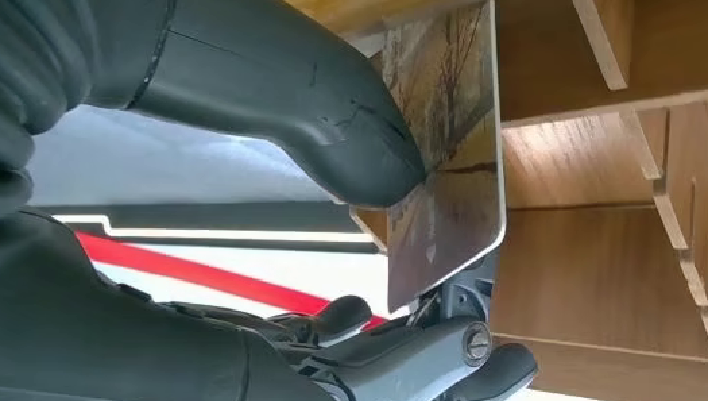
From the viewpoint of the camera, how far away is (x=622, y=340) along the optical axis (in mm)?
200

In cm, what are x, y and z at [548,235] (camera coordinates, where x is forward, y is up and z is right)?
(23.4, -1.5, 8.1)

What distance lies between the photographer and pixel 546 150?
0.696ft

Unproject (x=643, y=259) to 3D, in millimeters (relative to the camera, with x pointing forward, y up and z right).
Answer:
(207, -22, 110)

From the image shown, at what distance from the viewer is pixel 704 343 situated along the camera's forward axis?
0.600 feet

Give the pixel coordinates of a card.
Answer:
[451, 149]

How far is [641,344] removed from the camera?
19.6 cm

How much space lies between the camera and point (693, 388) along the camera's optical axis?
20.2cm

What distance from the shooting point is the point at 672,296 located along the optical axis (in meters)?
0.196

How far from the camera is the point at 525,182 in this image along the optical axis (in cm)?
23.2

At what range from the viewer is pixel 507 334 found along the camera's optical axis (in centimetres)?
22.9
